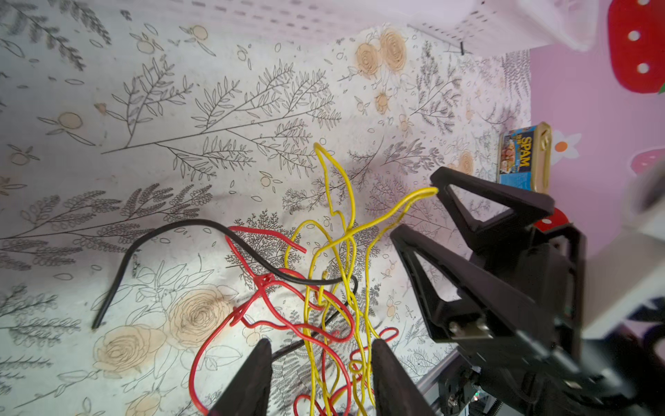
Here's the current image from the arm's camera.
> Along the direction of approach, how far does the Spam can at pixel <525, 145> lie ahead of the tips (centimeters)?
29.3 centimeters
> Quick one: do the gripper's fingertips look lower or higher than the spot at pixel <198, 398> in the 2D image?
higher
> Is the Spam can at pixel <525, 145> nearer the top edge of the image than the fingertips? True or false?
true
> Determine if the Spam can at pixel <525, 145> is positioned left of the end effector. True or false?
false
